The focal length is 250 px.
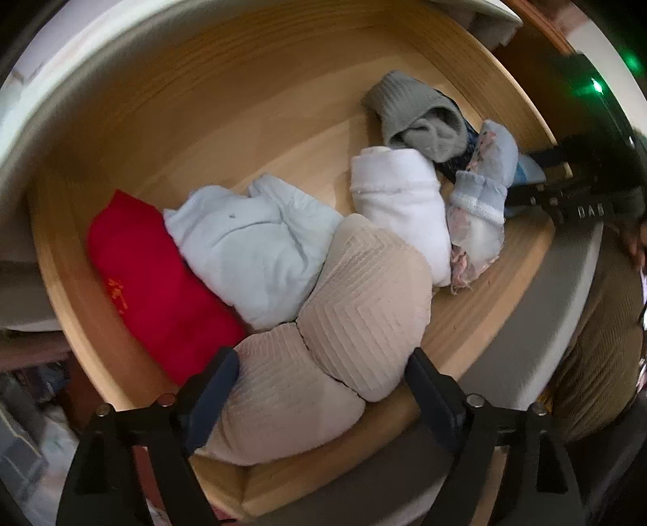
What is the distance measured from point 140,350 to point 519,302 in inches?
10.18

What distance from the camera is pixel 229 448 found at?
99 mm

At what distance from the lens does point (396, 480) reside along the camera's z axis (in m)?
0.087

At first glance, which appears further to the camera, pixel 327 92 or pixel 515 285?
pixel 327 92

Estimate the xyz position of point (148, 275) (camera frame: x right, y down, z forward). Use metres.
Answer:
(-0.095, -0.002, 0.114)

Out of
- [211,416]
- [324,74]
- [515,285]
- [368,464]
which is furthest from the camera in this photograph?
[324,74]

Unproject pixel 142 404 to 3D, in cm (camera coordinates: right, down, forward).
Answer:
(-10.1, 7.2, 10.2)

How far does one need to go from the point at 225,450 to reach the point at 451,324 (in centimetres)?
15.6

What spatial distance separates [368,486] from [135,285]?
0.534 ft

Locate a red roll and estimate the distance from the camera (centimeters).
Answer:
(154, 283), 11.6 centimeters

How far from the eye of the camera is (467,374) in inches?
4.63

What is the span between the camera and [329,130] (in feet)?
0.555

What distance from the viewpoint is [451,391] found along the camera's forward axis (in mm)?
74

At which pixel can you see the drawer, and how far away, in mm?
(170, 134), 148 mm

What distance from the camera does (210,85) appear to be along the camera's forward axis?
5.93 inches

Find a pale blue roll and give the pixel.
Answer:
(251, 247)

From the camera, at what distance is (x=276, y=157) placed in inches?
6.43

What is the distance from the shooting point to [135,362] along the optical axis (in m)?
0.119

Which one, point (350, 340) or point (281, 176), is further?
point (281, 176)

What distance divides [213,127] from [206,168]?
0.037 m
